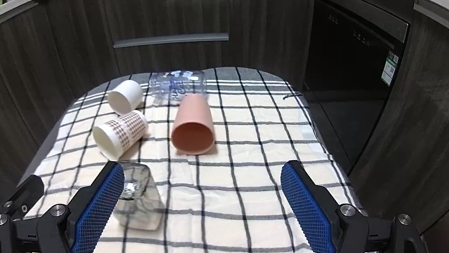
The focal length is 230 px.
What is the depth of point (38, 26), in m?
0.93
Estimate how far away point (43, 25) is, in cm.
96.4
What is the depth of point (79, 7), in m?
0.97
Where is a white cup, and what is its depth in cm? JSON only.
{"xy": [124, 97], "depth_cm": 46.5}
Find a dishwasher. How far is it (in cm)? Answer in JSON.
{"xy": [356, 46], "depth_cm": 58.6}
